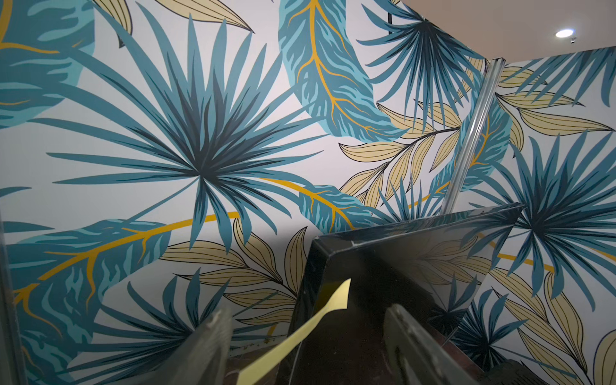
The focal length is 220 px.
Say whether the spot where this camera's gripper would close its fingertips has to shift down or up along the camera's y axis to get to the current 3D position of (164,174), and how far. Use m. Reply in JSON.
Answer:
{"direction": "up", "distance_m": 0.082}

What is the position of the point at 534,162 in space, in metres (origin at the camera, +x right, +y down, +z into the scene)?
(0.707, -0.086, 0.670)

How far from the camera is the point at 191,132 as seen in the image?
0.43 metres

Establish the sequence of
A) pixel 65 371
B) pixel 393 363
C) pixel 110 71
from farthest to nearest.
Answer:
1. pixel 65 371
2. pixel 110 71
3. pixel 393 363

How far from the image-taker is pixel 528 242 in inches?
26.39

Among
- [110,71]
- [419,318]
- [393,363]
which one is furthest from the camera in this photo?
[110,71]

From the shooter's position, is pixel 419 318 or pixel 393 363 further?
pixel 419 318

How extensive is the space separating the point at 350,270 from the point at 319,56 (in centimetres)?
51.0

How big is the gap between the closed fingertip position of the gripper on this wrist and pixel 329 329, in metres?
0.05

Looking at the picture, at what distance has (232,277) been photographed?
559 millimetres

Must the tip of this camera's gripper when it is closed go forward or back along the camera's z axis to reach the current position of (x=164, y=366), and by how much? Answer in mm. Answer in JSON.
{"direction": "back", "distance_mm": 33}

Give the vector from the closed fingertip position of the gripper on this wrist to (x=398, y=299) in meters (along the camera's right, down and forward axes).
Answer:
(0.082, 0.040, 0.098)

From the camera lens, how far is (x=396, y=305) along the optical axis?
0.09 metres

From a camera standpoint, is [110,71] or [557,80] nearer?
[110,71]

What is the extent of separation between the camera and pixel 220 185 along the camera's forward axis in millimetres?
485

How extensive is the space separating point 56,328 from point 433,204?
43.79 inches

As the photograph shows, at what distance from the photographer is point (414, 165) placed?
75.5 centimetres

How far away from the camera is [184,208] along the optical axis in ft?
1.52

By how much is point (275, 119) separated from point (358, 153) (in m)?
0.27

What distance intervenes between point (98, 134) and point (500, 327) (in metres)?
1.19

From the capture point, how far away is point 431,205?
2.825ft

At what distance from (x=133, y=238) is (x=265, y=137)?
336mm

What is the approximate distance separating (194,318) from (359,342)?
526 millimetres

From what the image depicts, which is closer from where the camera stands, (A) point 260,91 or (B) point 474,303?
(A) point 260,91

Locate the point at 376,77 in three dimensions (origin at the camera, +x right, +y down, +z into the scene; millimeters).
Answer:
(188, -293, 590)

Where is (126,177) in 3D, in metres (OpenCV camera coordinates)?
(-0.339, -0.025, 0.402)

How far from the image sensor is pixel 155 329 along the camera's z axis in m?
0.50
